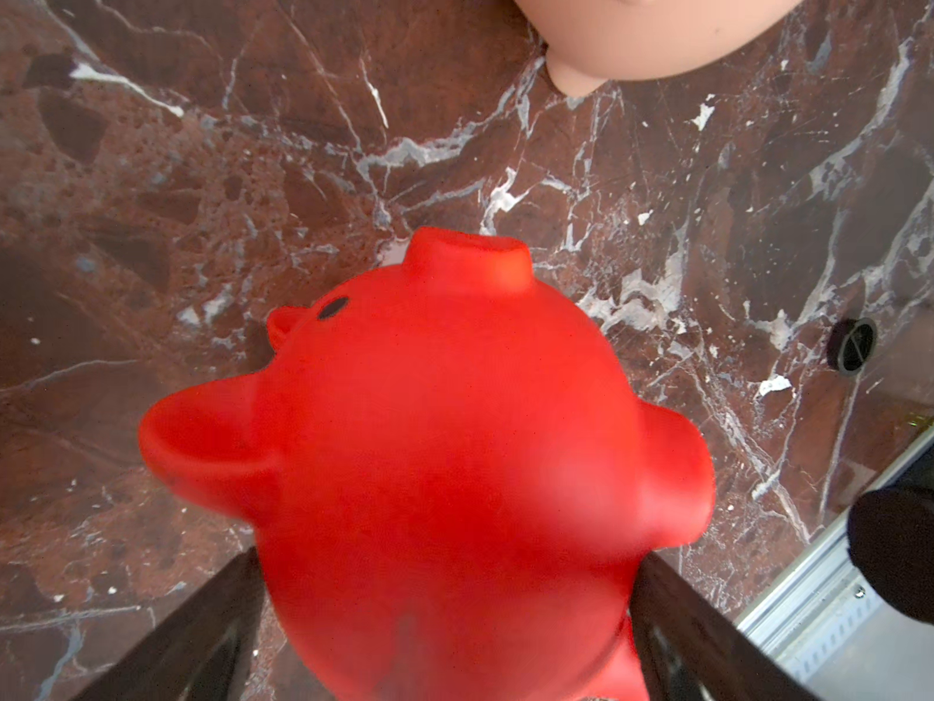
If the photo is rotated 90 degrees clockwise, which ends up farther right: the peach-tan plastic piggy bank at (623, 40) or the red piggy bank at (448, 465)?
the peach-tan plastic piggy bank
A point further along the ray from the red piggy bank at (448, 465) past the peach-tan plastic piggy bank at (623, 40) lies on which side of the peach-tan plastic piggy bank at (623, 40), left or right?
right
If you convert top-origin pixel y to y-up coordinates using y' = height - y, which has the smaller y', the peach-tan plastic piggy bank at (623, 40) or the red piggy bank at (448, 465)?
the red piggy bank
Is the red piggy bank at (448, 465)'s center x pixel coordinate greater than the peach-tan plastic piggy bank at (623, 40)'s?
no
